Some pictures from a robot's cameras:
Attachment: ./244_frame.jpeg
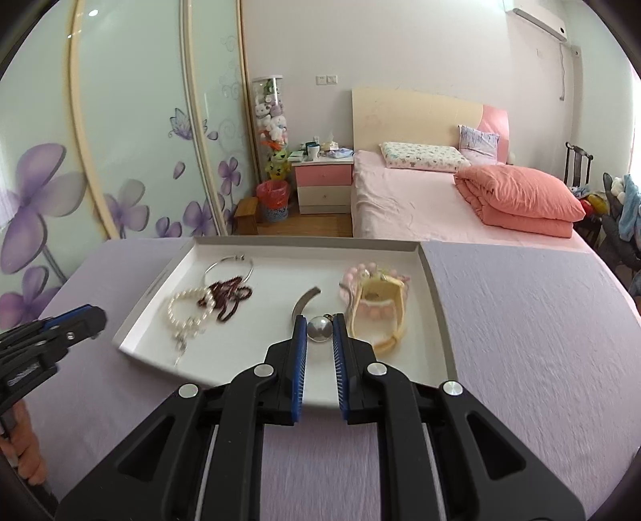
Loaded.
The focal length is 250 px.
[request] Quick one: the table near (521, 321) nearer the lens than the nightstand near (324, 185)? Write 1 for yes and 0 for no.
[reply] 1
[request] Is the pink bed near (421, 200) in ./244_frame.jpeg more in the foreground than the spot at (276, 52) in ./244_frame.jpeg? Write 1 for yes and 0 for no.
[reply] 1
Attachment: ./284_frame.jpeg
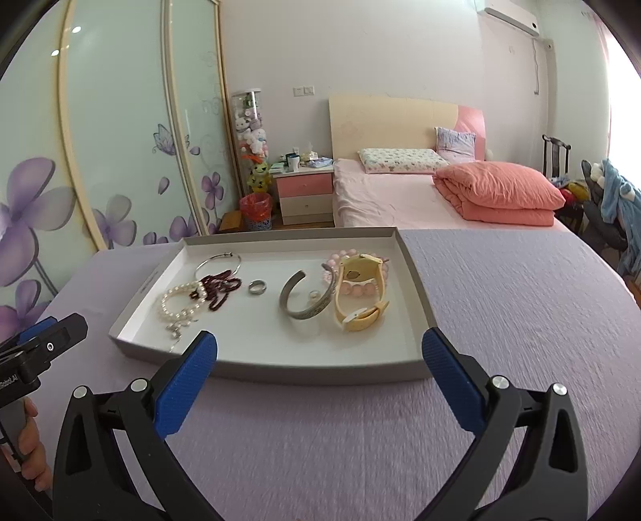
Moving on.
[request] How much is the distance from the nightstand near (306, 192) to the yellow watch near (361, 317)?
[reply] About 1.81 meters
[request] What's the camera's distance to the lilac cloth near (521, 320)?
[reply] About 0.21 meters
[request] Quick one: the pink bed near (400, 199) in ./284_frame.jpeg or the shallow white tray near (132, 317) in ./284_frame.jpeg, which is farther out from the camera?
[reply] The pink bed
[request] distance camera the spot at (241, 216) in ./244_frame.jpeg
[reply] About 1.67 meters
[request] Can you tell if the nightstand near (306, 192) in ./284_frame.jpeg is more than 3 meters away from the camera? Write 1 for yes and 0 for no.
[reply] 0
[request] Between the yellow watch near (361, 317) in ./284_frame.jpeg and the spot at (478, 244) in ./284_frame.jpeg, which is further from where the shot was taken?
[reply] The spot at (478, 244) in ./284_frame.jpeg
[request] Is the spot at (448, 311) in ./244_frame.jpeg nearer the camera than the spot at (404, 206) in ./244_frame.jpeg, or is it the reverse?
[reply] The spot at (448, 311) in ./244_frame.jpeg
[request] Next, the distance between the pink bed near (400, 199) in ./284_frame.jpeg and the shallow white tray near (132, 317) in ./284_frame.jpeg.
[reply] About 1.30 meters
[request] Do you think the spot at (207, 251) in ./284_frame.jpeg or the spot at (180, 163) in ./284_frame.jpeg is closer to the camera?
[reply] The spot at (207, 251) in ./284_frame.jpeg
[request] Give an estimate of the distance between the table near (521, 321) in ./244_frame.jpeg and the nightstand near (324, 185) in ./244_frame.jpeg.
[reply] About 1.81 meters
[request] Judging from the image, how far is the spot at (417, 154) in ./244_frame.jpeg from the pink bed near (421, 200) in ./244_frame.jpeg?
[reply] About 0.62 meters
